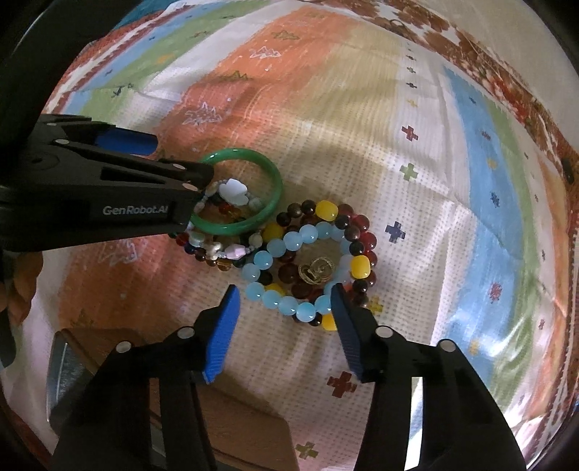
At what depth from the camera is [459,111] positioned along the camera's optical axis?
0.703 ft

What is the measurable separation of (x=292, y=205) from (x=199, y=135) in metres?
0.106

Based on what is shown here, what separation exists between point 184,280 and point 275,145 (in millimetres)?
122

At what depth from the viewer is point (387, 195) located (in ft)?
0.520

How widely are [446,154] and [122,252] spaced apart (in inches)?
12.20

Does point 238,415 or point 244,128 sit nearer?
point 238,415

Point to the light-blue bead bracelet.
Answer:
(290, 243)

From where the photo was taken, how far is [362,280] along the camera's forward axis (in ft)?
0.416

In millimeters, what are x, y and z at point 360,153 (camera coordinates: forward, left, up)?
(167, -59, 68)

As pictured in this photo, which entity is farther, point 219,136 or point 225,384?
point 219,136

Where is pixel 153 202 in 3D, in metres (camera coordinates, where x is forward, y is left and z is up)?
(0.068, 0.048, 0.012)

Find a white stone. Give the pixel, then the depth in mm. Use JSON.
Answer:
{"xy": [233, 190], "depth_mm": 146}

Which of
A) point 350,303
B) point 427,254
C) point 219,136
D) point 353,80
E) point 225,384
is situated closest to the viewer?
point 350,303

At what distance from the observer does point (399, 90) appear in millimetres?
204

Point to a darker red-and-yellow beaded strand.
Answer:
[328,210]

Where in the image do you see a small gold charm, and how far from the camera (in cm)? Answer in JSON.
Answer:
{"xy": [318, 270], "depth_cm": 14.2}

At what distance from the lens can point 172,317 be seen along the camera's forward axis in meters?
0.129

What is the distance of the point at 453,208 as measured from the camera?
0.157 m

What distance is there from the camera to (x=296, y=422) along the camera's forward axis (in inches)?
4.43

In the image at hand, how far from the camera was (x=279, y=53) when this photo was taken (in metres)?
0.207

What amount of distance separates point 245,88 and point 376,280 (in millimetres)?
209
